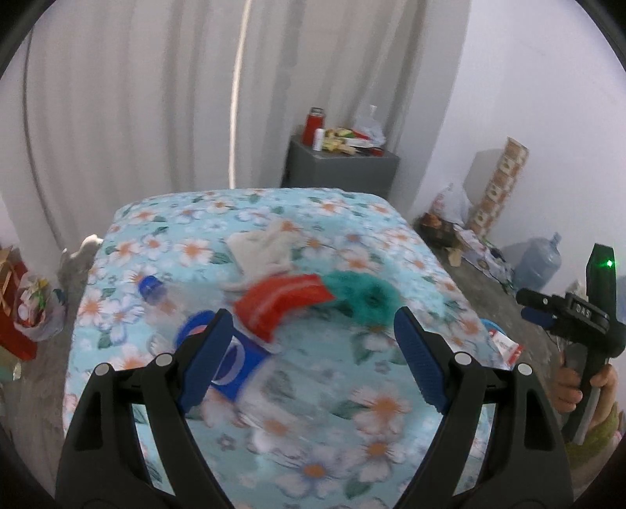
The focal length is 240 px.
Am I right that the grey cabinet @ 340,172 is closer to the camera than the teal crumpled bag @ 362,298, or not? no
Please tell me the depth of point 416,223 as seen from the camera. [centimeters] A rough figure will do. approx. 146 centimetres
How far into the scene is the plastic bottle @ 235,358, counting from the camera (centimeters)? A rough figure will do. approx. 17 centimetres
what is distance of the red flask @ 313,125 to the camera
[centimeters] A rough figure will do. approx. 102 centimetres
So how far away from us is the flowered tablecloth @ 313,443 in this picture (centimeters)? A rough figure will do. approx. 17 centimetres
Estimate the depth separation of the white crumpled tissue @ 262,251 relative to point 391,414. [centimeters] A rough figure will do. approx. 15 centimetres
Between point 268,212 and the red wrapper @ 284,305, which is at greater depth? point 268,212
how far away is point 306,159 from the camera in this shot
[centimeters] A rough figure will do. approx. 103 centimetres
